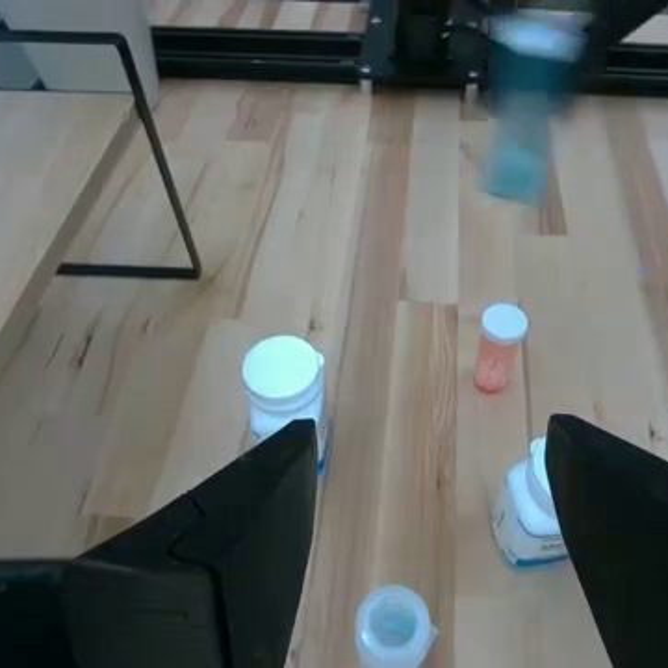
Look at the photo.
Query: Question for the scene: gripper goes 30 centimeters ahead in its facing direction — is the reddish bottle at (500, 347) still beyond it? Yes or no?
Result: no
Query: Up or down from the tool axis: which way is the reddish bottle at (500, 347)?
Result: Move down.
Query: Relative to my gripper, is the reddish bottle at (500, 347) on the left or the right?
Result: I'd say right.
